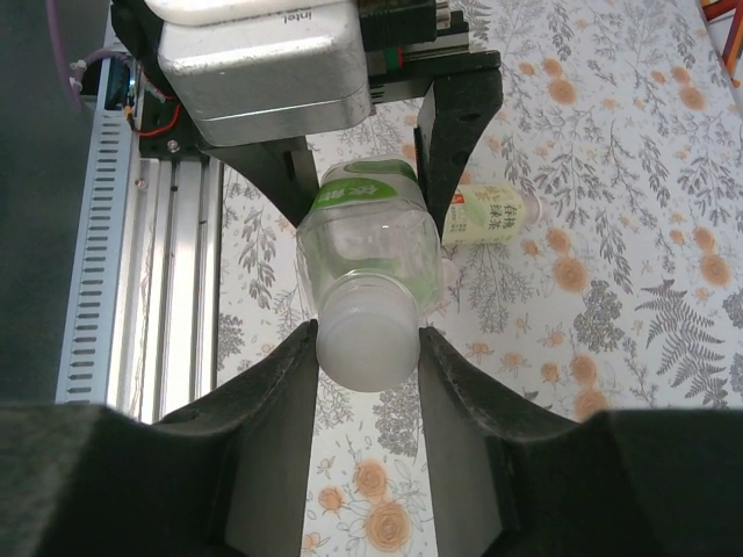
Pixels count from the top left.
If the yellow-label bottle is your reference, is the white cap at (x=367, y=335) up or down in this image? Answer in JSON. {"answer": "down"}
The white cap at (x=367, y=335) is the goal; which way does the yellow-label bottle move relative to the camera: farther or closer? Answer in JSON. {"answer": "closer"}
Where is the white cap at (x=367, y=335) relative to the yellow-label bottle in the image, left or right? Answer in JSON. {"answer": "left"}
